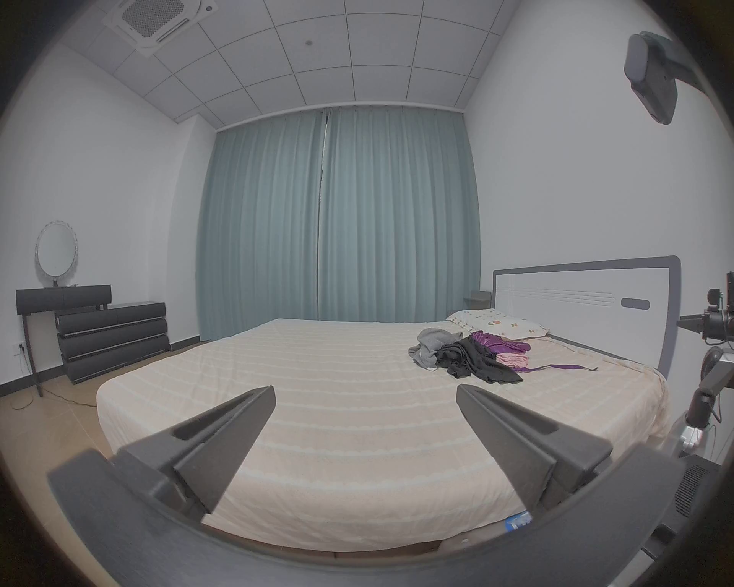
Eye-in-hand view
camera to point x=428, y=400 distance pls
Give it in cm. 50.6 centimeters or so.
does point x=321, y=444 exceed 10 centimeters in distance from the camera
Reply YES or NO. YES
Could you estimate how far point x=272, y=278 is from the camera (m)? It's 1.970 meters away.
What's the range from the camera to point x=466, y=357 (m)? I'd estimate 0.696 meters.
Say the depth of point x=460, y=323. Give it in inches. About 56.3 inches from the camera.
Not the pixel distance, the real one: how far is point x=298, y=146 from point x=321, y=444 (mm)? Around 2608 millimeters, point to point.
